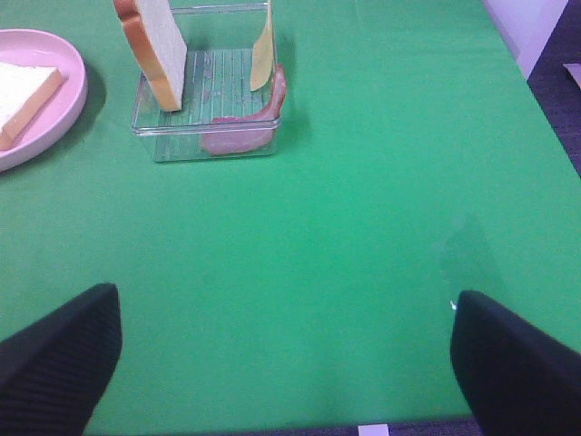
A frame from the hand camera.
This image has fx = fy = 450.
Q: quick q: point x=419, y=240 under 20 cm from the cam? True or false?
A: False
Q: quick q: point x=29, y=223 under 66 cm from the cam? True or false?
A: True
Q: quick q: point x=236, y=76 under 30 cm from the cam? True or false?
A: False
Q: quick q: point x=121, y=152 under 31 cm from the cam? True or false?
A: False
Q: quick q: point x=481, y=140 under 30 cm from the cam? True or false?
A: False
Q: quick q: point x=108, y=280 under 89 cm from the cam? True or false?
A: True
